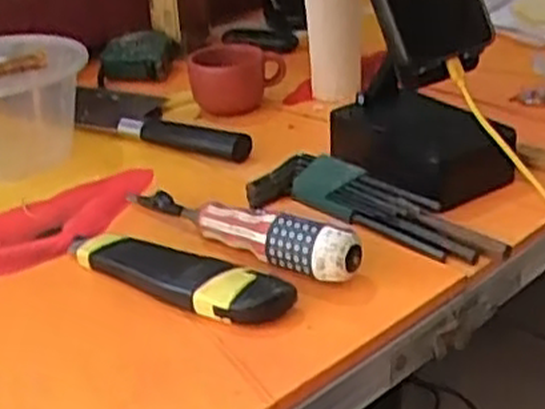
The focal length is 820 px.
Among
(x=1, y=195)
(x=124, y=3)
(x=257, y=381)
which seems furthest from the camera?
(x=124, y=3)

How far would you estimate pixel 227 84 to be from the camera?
0.690 meters

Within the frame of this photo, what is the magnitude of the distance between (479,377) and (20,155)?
2.165 ft

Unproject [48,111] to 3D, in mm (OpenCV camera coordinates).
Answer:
(-179, -75, 649)

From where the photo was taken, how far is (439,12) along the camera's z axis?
1.780ft

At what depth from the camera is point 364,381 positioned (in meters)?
0.431

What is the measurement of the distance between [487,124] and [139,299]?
24.1 centimetres

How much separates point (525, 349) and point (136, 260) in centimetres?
71.5

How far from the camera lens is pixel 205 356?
41.5 centimetres

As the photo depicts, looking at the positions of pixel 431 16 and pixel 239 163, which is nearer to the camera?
pixel 431 16

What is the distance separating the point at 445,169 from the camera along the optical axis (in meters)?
0.522

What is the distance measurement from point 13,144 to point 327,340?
0.335m

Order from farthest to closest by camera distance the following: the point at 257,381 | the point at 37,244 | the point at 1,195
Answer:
the point at 1,195, the point at 37,244, the point at 257,381

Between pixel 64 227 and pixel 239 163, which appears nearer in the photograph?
pixel 64 227

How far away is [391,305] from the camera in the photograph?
17.72 inches

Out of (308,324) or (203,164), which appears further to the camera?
(203,164)

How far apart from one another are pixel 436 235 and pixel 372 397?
10.9 centimetres

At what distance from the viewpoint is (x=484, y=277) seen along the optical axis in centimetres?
47.8

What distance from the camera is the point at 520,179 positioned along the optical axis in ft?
1.769

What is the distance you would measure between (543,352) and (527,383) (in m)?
0.044

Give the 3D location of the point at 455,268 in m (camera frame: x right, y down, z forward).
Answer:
(0.105, 0.037, 0.476)

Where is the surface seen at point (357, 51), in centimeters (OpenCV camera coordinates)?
(7.9, -14.2, 76.2)

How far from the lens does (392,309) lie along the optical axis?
1.470 feet
